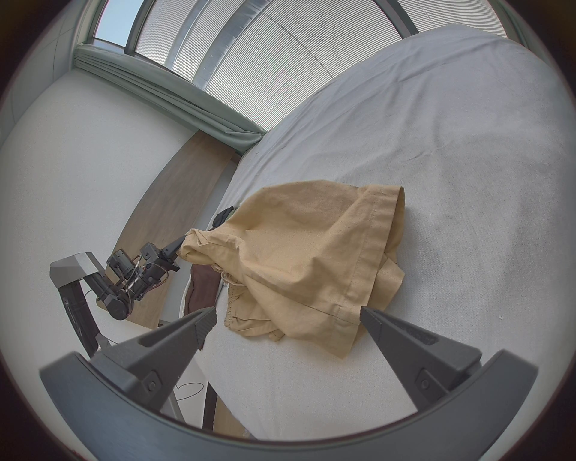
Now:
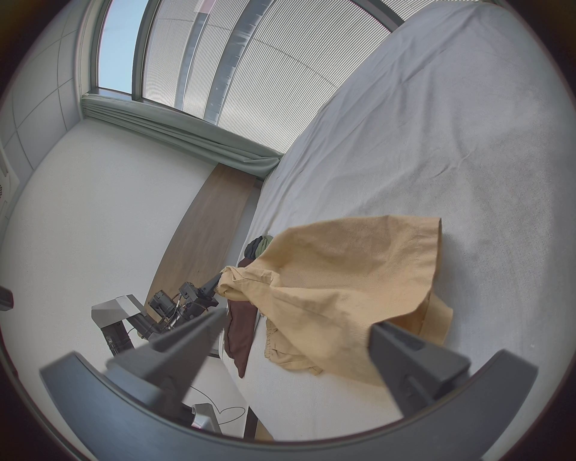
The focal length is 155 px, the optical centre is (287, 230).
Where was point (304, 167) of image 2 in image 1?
[286, 144]
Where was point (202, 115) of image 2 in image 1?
[190, 79]
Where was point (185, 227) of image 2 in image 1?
[154, 191]
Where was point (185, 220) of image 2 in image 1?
[155, 184]
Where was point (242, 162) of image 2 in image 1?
[223, 133]
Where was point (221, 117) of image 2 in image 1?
[210, 84]
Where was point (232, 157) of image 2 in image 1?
[214, 126]
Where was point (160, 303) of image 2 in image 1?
[118, 262]
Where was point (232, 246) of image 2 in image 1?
[201, 217]
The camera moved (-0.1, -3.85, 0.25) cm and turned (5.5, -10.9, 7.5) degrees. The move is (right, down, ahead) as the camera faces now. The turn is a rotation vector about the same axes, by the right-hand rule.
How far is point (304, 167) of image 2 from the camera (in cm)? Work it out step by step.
In image 1: (286, 144)
Lens distortion: too large to triangulate
Depth by eye ≈ 61.7 cm
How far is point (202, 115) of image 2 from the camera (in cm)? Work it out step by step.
In image 1: (190, 79)
Lens distortion: too large to triangulate
Depth by eye ≈ 103.1 cm
